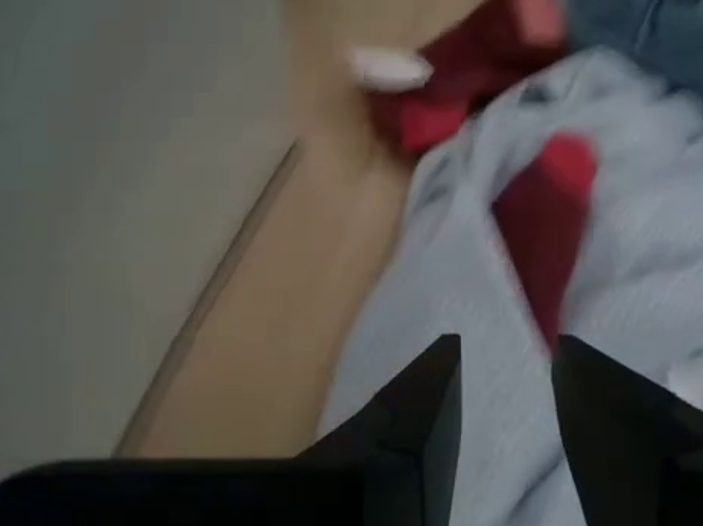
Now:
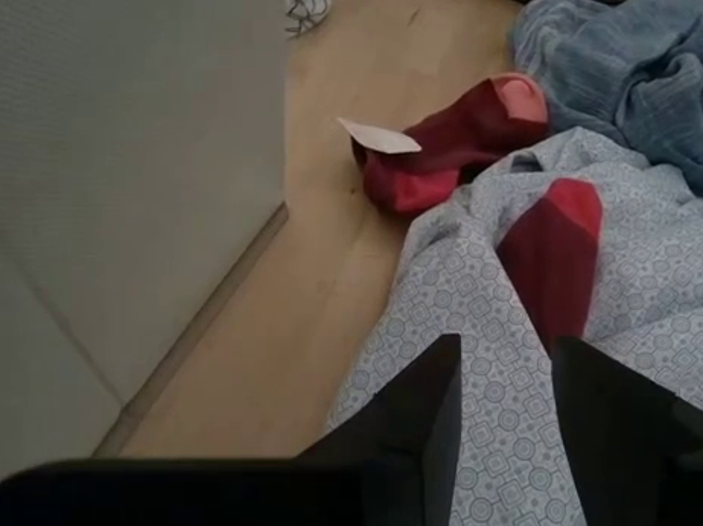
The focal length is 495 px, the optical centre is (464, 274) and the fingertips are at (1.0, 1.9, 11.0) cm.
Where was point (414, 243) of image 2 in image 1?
[417, 191]
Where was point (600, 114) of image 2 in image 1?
[623, 30]
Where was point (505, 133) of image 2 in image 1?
[519, 54]
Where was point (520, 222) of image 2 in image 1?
[514, 181]
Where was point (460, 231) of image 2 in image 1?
[455, 193]
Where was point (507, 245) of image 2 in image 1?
[501, 204]
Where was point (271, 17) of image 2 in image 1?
out of view
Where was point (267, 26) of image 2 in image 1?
out of view
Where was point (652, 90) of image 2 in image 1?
[676, 12]
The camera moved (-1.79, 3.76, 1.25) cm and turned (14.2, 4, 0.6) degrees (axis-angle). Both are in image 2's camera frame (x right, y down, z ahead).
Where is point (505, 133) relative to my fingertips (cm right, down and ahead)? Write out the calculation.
Match in image 1: (519, 54)
Lens distortion: small
With the camera's turn undone = (519, 54) rotated by (-14.2, -4, -0.6) degrees = (480, 189)
Parallax in y = 189 - 133 = 56 px
Pixels from centre = 189 - 274 = -85 px
Depth = (focal length * move down - pixels from centre * move ahead) / parallax = (495 * 3.76 - (-85) * 1.25) / 56 = (1861.2 - (-106.25)) / 56 = 1967.45 / 56 = 35.1 cm
Right of the camera = (x - centre x) * depth / focal length = (505 - 464) * 35.1 / 495 = 2.9 cm
Down from the camera = (y - centre y) * depth / focal length = (133 - 274) * 35.1 / 495 = -10.0 cm
From the fingertips = (right, down, depth) - fingertips = (2.9, -10.0, 35.1) - (1.0, 1.9, 11.0) = (1.9, -11.9, 24.1) cm
Would the fingertips close on that exact spot? no
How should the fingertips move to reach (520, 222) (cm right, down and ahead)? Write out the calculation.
Match in image 1: (514, 181)
Lens distortion: small
With the camera's turn undone = (514, 181) rotated by (-14.2, -4, -0.6) degrees = (478, 305)
Parallax in y = 305 - 222 = 83 px
Pixels from centre = 305 - 274 = 31 px
Depth = (focal length * move down - pixels from centre * move ahead) / parallax = (495 * 3.76 - 31 * 1.25) / 83 = (1861.2 - 38.75) / 83 = 1822.45 / 83 = 22.0 cm
Right of the camera = (x - centre x) * depth / focal length = (520 - 464) * 22.0 / 495 = 2.5 cm
Down from the camera = (y - centre y) * depth / focal length = (222 - 274) * 22.0 / 495 = -2.3 cm
From the fingertips = (right, down, depth) - fingertips = (2.5, -2.3, 22.0) - (1.0, 1.9, 11.0) = (1.5, -4.2, 11.0) cm
Would the fingertips close on that exact spot? no
